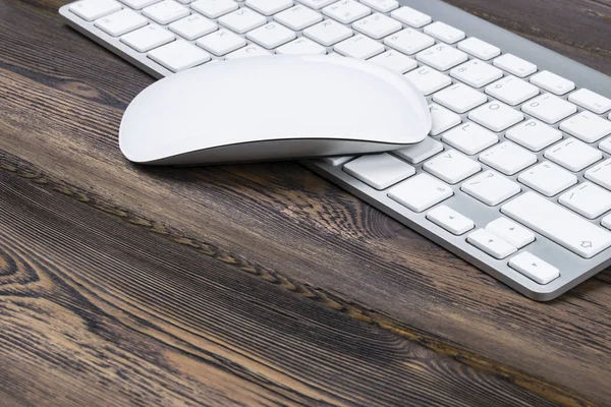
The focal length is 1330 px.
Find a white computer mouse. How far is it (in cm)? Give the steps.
Position in the image: (272, 113)
Edges: (122, 122), (425, 101)
Apparent size = sqrt((425 - 122)^2 + (122 - 101)^2) = 304 px
Physical size: about 10.1 cm
Depth = focal length * physical size / apparent size = 1330 * 10.1 / 304 = 44.2 cm
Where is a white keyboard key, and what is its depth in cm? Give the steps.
Position in the image: (379, 170)
Edges: (343, 168), (414, 172)
Apparent size = sqrt((414 - 343)^2 + (172 - 168)^2) = 71 px
Physical size: about 2.4 cm
Depth = focal length * physical size / apparent size = 1330 * 2.4 / 71 = 45.0 cm
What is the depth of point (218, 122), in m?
0.433
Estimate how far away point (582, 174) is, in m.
0.437
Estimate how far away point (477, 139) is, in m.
0.451
